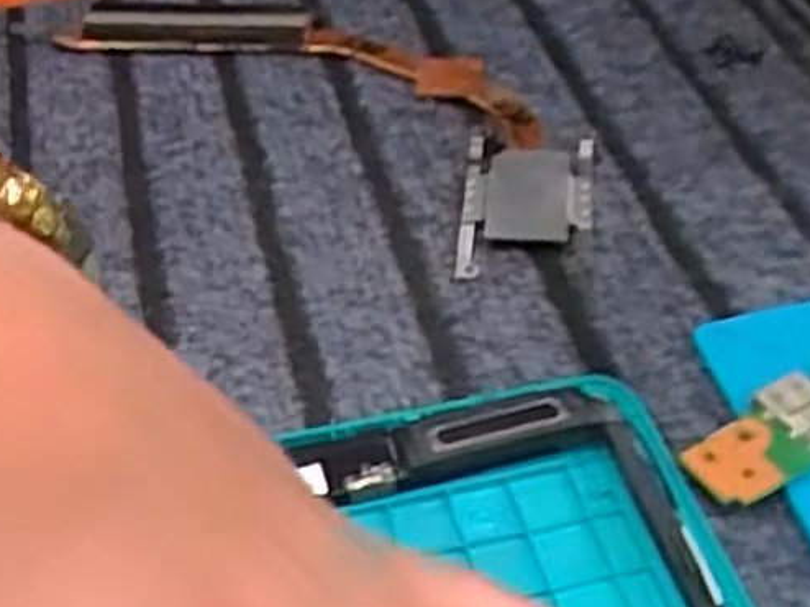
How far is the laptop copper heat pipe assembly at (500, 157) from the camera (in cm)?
36.3
